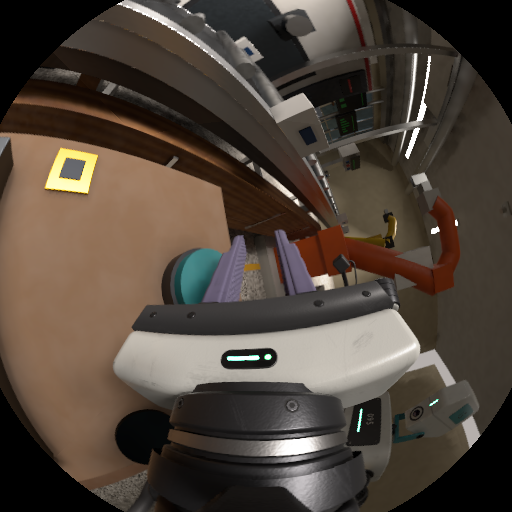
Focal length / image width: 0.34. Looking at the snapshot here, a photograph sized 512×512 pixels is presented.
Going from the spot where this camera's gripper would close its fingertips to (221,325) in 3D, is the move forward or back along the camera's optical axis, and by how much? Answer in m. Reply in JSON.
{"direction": "back", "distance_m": 0.140}

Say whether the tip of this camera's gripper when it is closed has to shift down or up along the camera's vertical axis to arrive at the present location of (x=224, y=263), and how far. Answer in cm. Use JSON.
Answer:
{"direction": "down", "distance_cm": 2.3}

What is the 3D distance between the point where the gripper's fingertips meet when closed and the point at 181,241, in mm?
114

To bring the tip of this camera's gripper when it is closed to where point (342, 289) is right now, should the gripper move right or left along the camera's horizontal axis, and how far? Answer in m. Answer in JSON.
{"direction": "right", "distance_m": 0.036}

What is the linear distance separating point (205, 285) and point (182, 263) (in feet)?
0.125

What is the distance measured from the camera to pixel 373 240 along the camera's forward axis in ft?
9.884

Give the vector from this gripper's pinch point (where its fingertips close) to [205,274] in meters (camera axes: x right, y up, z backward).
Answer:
(-0.067, -0.039, 0.003)

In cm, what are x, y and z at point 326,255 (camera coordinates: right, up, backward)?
(74.1, 0.5, -172.1)

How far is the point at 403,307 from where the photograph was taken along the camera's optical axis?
4.970 metres

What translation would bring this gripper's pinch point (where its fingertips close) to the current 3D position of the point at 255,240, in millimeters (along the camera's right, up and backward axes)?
(-11, 166, -1826)

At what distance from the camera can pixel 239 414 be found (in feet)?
0.092

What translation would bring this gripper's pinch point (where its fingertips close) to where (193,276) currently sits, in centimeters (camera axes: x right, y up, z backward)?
(-7.7, -4.0, 1.9)

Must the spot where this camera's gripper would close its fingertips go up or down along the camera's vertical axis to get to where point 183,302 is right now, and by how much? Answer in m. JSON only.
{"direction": "down", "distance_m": 0.067}

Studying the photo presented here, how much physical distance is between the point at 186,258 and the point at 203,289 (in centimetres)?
4.2

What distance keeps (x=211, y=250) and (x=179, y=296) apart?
0.076 meters

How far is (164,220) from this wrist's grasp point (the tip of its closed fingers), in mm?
135

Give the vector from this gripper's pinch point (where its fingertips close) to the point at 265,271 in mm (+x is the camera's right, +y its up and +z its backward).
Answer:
(103, -193, -1754)

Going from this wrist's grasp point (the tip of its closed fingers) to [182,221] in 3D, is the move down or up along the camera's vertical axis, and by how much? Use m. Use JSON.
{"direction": "up", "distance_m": 0.035}

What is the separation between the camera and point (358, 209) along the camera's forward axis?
606.0cm

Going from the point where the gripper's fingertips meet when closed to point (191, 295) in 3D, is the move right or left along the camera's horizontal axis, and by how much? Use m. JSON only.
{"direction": "left", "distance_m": 0.076}
